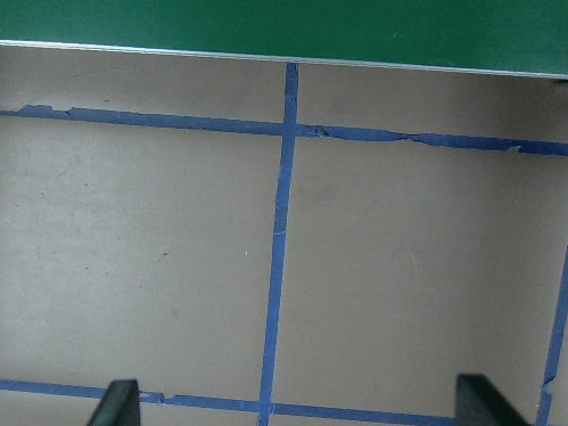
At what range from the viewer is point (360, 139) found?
0.424 m

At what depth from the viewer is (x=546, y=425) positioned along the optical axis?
475 mm

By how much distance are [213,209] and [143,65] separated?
0.127 m

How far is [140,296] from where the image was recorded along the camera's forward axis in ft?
1.461

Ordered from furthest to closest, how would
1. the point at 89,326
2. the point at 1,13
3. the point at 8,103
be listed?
the point at 89,326, the point at 8,103, the point at 1,13

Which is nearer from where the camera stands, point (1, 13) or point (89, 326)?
point (1, 13)

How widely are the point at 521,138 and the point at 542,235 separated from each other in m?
0.081

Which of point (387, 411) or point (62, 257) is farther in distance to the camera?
point (387, 411)

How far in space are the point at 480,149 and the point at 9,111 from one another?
37.8cm

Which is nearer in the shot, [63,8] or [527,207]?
[63,8]

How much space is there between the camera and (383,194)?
43.3 cm

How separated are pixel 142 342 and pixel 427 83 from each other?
0.317m

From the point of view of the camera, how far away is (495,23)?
1.117 ft

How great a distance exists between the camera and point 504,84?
41.8 cm

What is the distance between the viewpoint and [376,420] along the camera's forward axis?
47.1cm

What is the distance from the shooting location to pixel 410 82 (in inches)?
16.39

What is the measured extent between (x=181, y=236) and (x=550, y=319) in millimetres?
315

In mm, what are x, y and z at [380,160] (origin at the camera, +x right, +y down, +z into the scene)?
(77, -42, 428)

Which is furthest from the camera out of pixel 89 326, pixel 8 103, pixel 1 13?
pixel 89 326

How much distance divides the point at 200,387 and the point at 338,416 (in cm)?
12.2

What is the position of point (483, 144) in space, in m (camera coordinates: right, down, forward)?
(0.157, -0.055, 0.427)

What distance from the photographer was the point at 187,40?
336 millimetres

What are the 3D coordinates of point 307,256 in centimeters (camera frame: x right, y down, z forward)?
(2.0, 3.6, 44.2)
